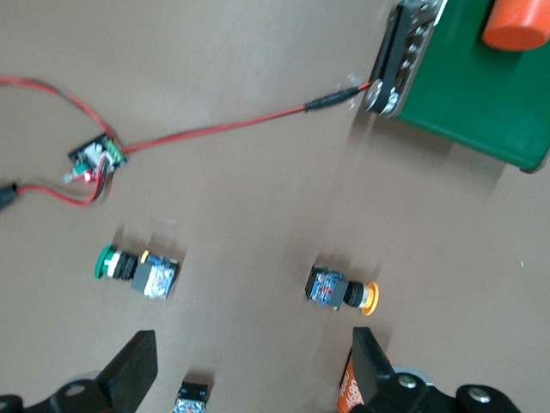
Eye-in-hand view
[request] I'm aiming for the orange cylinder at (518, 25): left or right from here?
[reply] right
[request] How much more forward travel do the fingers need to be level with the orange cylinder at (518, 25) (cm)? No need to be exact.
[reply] 11
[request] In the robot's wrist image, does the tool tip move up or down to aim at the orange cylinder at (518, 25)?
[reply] up
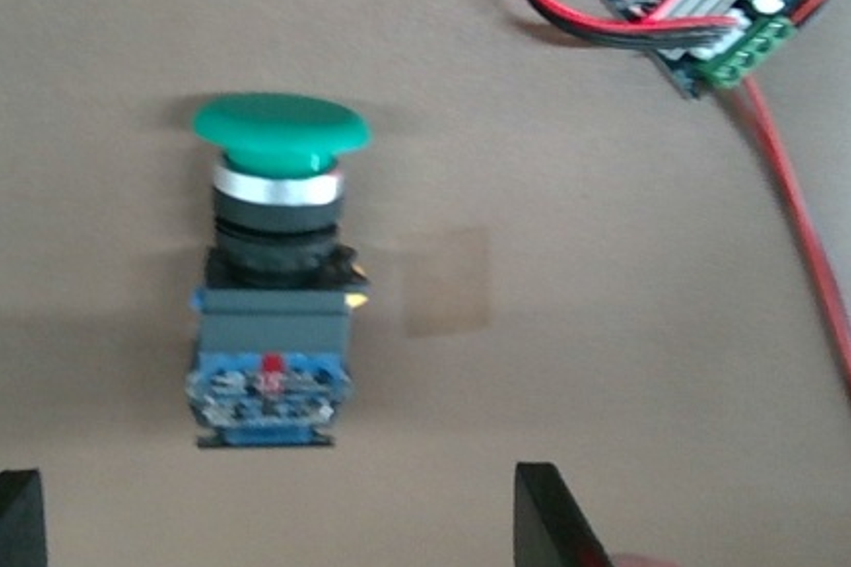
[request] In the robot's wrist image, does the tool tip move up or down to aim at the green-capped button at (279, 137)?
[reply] up
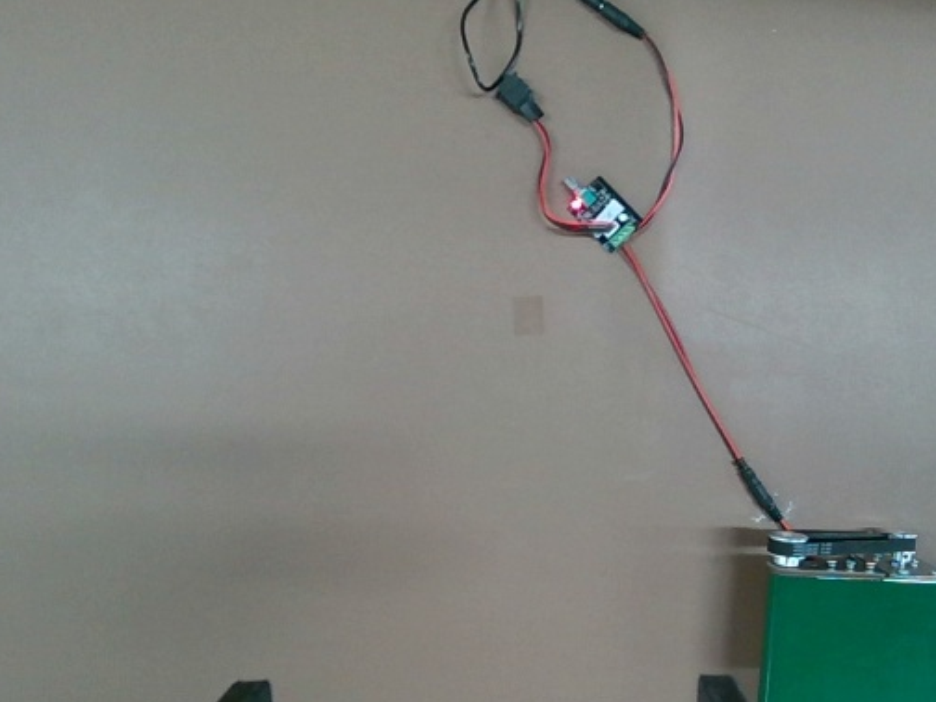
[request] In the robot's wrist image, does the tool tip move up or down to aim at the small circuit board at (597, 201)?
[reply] up
